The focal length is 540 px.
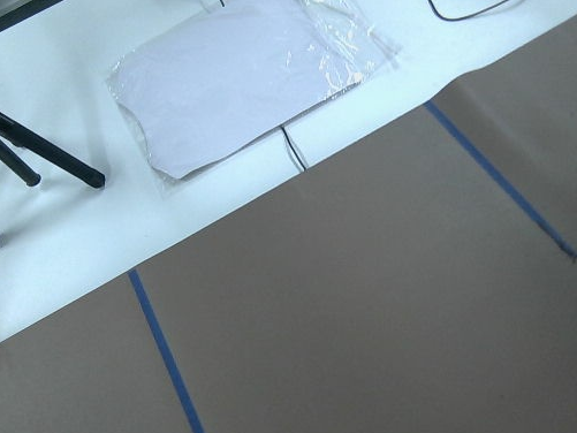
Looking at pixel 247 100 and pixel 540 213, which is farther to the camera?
pixel 247 100

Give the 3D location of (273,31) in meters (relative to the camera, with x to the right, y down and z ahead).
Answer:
(-0.024, -0.308, 0.910)

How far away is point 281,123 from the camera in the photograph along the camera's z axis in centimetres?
81.3

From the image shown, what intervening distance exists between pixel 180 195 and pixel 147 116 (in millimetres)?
166

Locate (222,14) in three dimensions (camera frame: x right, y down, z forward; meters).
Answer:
(-0.114, -0.351, 0.955)

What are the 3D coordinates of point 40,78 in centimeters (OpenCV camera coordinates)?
(-43.3, -24.0, 96.7)

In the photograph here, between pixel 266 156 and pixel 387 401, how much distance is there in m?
0.42

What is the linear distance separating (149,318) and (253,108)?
0.39m

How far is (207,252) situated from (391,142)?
25.0cm

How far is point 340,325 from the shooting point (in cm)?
53.5

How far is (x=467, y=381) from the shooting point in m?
0.48

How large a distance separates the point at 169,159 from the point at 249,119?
135mm

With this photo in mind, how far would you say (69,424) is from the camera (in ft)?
1.76

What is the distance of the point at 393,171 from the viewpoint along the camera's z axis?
2.018ft

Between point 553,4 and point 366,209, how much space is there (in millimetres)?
525

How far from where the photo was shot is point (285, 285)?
56.9 centimetres

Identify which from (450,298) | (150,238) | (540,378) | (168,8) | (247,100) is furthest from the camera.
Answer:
(168,8)

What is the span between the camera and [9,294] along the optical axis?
751 mm

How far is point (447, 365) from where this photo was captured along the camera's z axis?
49.5cm

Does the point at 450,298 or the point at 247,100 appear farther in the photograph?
the point at 247,100

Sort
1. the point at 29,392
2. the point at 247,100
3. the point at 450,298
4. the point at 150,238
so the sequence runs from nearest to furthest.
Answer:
1. the point at 450,298
2. the point at 29,392
3. the point at 150,238
4. the point at 247,100

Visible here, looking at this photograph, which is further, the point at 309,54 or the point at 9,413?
the point at 309,54

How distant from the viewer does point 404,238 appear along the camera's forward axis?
569mm
